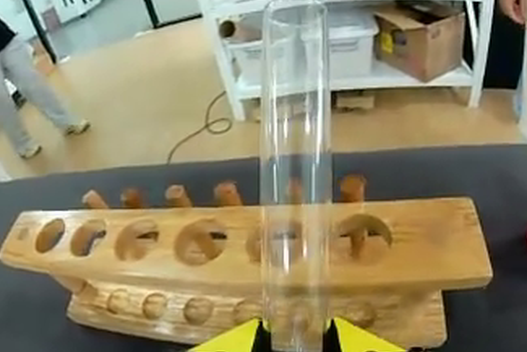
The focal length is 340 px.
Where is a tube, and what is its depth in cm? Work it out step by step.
Pixel: (297, 96)
Endpoints: (261, 263), (326, 263)
Apparent span = 326 - 261 = 65 px
Actual span ~ 2.0 cm
Depth = focal length * actual span / apparent span = 340 * 2.0 / 65 = 10.5 cm
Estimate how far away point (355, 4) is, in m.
1.378
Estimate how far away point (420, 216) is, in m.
0.119
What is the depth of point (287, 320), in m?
0.099
